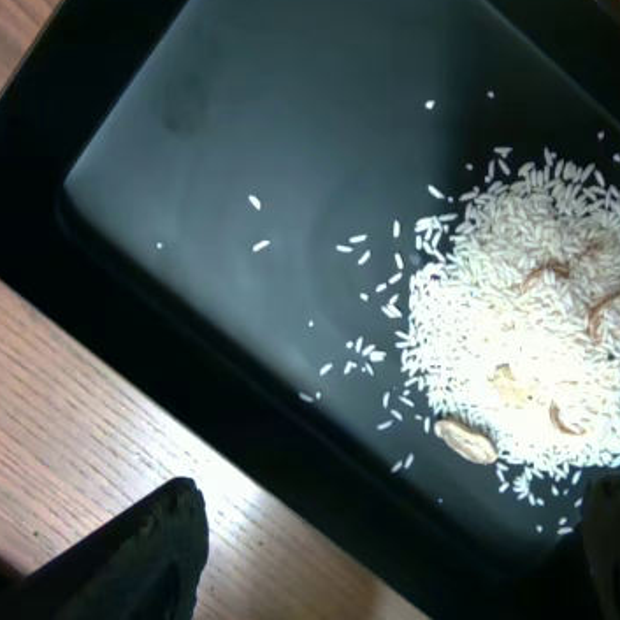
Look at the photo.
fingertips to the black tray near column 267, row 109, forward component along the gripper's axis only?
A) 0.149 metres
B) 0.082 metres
A

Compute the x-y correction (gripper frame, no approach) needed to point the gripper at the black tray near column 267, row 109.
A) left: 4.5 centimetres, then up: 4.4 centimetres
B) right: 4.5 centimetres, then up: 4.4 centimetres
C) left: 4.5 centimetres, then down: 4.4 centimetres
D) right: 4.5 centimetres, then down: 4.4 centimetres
A

